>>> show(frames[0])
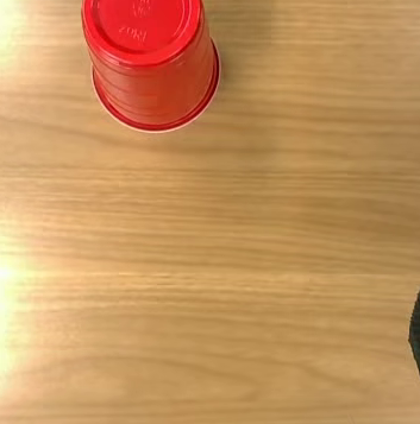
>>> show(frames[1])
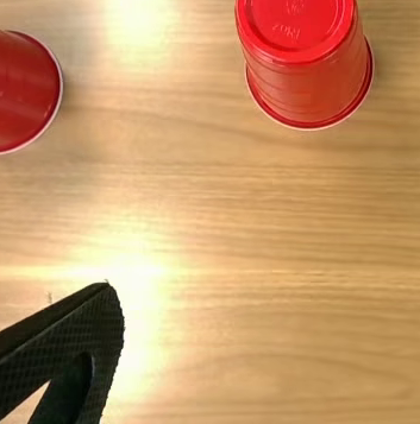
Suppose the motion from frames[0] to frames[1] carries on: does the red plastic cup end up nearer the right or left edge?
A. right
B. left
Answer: A
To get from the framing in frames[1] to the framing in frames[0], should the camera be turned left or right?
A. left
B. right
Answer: B
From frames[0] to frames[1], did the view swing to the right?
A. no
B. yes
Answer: A
